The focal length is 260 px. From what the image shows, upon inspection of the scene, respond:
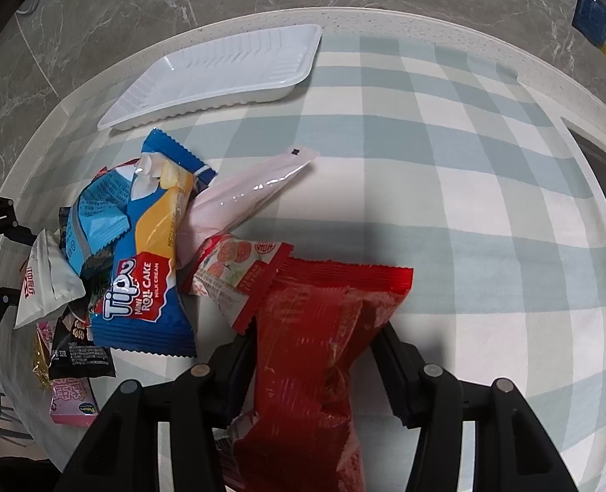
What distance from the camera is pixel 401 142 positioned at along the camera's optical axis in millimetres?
172

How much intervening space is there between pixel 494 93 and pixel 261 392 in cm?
35.4

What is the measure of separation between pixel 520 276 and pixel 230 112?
267mm

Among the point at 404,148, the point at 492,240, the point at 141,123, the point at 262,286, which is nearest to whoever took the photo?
the point at 262,286

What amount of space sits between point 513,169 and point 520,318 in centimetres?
12.5

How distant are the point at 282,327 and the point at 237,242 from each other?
6.0 centimetres

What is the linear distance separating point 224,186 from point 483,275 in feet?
0.52

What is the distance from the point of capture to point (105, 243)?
102 millimetres

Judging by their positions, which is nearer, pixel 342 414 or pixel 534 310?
pixel 342 414

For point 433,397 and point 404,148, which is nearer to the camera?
point 433,397

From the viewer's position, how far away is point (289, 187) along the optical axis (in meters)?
0.16

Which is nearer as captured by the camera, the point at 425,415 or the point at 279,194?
the point at 425,415

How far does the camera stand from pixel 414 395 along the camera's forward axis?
65mm

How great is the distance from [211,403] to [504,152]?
0.26 m

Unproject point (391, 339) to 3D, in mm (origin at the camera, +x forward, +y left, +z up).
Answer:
(89, -33, -35)

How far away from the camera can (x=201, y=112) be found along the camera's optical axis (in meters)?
0.22

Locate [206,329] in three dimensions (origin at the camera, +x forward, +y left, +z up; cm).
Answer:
(12.8, 5.3, -4.5)

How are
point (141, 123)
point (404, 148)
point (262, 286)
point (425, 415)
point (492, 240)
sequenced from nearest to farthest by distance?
point (425, 415)
point (262, 286)
point (492, 240)
point (404, 148)
point (141, 123)

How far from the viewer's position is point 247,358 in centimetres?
8.6

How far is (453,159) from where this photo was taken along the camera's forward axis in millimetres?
160

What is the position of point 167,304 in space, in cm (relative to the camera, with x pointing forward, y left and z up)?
(10.5, 6.3, -2.6)

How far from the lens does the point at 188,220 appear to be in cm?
13.7

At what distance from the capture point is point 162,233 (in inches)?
4.32
